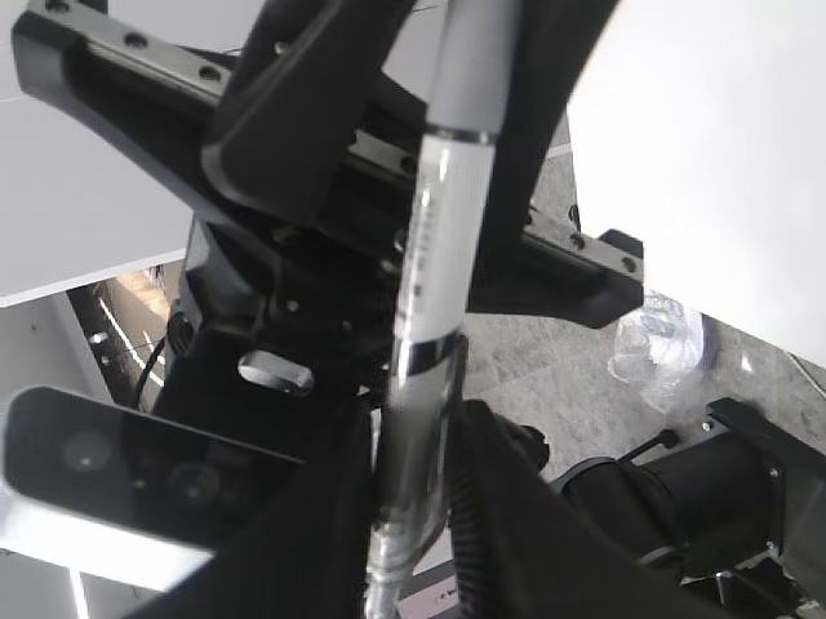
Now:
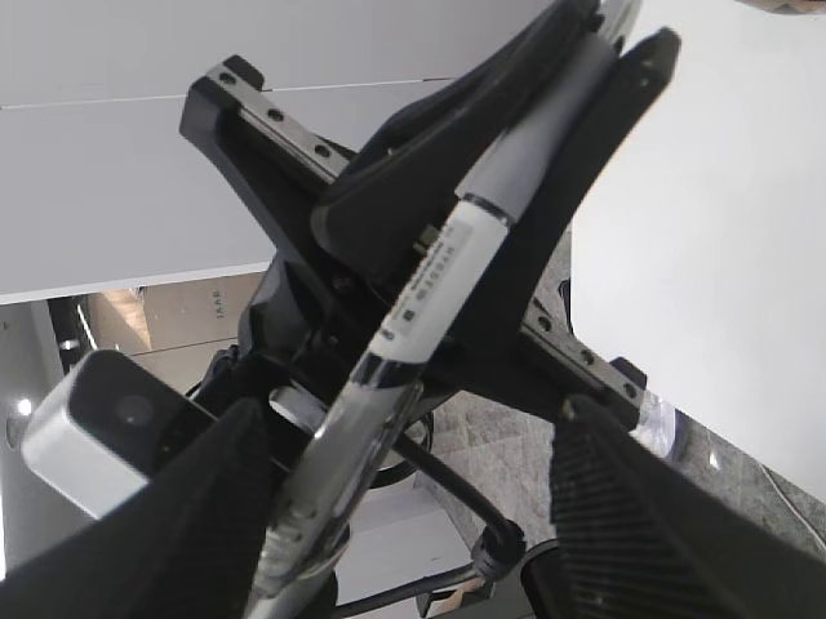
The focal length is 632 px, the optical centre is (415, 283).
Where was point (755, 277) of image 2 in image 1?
[770, 163]
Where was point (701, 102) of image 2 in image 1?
out of view
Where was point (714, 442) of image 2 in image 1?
[745, 345]
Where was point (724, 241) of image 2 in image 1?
[733, 129]
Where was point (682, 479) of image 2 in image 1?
on the gripper
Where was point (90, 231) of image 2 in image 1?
[92, 220]
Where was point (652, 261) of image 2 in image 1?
[659, 163]
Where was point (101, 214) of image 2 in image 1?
[99, 201]
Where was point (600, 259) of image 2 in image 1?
[605, 171]
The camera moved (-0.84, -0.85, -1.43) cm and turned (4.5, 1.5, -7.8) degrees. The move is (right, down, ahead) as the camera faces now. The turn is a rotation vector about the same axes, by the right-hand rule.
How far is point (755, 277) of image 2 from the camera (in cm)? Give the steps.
In image 1: (770, 163)
Lens distortion: small
Corrected for the turn = (770, 163) rotated by (-4.5, -1.5, 7.8) degrees = (755, 262)
Shift in y = 262 − 277 = -15 px
Pixels from centre = 262 − 283 = -21 px
Depth = (focal length × move down − pixels from centre × move ahead) ÷ shift = (632 × (-0.85) − (-21) × (-1.43)) ÷ (-15) = (-537.2 − 30.03) ÷ (-15) = -567.23 ÷ (-15) = 37.8 cm
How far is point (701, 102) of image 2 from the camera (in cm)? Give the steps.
In image 1: out of view, so can't triangulate
Depth by eye ≈ 40.8 cm
